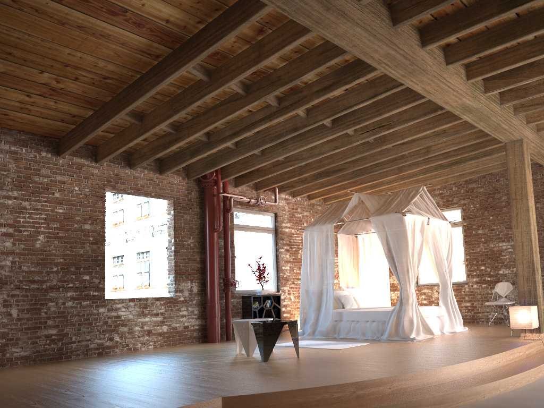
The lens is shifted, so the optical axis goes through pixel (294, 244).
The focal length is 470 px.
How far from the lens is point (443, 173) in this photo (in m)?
10.4

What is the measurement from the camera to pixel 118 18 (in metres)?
4.52

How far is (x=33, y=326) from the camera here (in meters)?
6.73

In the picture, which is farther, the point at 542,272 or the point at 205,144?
the point at 542,272

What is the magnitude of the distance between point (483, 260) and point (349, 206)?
143 inches

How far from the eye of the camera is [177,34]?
4.85 metres

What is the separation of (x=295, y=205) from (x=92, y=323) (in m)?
5.41

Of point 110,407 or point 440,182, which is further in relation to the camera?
point 440,182

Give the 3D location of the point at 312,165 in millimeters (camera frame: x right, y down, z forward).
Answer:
(331, -1543, 9146)

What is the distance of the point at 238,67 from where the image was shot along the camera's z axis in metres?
5.28

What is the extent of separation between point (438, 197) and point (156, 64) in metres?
7.71

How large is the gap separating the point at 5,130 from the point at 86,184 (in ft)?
4.30

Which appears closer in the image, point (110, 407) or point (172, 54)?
point (110, 407)

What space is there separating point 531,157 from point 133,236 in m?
27.0

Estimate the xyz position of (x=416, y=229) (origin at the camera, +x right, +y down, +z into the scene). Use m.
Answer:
(2.07, -0.26, 8.02)

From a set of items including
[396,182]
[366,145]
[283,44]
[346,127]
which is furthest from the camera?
[396,182]

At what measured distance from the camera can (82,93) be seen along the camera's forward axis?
591cm

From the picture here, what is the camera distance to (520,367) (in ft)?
18.3

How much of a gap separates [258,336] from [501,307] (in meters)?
6.36

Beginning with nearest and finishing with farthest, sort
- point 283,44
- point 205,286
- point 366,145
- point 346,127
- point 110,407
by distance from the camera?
point 110,407 → point 283,44 → point 346,127 → point 366,145 → point 205,286

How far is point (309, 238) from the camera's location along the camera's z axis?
9.09 meters

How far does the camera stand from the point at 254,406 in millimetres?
3964

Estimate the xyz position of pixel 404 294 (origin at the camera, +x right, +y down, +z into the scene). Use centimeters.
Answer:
(180, 83, 774)
